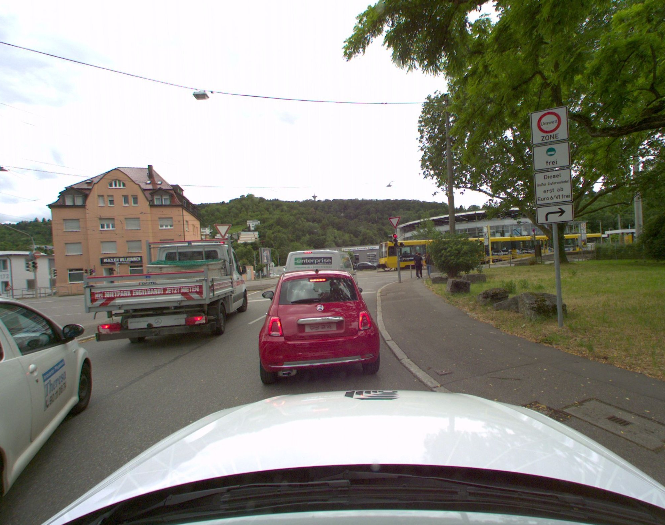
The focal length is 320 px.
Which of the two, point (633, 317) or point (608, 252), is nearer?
point (633, 317)

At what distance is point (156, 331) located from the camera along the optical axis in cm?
680

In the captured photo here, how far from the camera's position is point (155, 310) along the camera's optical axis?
799 cm

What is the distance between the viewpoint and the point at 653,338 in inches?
168

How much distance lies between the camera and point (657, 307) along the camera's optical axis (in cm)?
590

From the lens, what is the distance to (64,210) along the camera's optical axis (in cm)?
4753

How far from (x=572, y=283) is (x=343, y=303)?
1077 cm

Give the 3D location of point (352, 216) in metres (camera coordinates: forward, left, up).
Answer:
(36.85, -2.51, 5.11)

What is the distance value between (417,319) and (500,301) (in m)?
2.34

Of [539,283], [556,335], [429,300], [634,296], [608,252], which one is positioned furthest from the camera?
[608,252]

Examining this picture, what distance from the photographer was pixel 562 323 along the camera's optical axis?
18.4 ft

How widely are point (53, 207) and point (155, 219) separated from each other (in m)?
11.7

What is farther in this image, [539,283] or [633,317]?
[539,283]

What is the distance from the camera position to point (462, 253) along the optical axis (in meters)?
16.9

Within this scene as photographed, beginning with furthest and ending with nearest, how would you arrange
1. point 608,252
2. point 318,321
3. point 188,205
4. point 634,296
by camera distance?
1. point 188,205
2. point 608,252
3. point 634,296
4. point 318,321

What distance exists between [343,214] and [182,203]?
25.1m

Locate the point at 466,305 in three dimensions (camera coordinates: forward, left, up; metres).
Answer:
(8.87, -3.85, -1.22)

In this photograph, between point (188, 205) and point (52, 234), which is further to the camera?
point (188, 205)

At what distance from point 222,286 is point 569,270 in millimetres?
17807

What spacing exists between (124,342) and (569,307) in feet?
32.7

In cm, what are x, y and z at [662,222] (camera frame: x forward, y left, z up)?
(1942, -2216, 268)

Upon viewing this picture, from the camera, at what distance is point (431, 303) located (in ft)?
32.8

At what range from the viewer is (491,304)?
321 inches
